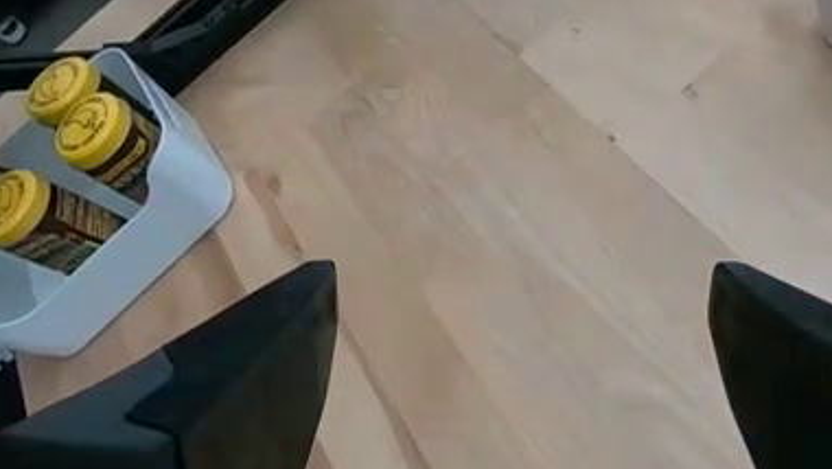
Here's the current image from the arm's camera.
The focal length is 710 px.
In the camera's view, would moving the gripper a little to the right bring it sideways nearer to the yellow-lidded spice jar seen at (38, 220)? -> no
Scanning the image from left to right, would you reach the yellow-lidded spice jar seen at (38, 220) after or before the gripper? -> before
